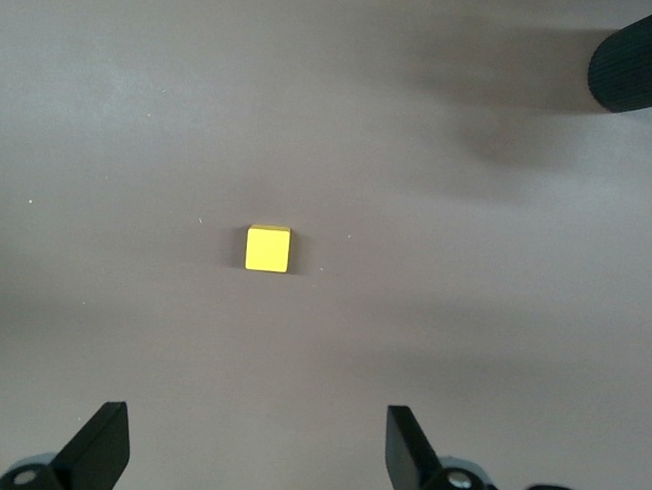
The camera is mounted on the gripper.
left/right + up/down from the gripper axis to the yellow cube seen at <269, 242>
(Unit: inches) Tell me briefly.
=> The gripper should go 0.5 in left and 1.3 in up.
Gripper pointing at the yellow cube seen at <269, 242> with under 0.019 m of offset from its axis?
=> no
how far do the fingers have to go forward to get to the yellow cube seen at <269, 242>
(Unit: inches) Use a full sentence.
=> Measured along the approach axis, the fingertips are short of the yellow cube seen at <269, 242> by 14.5 in.
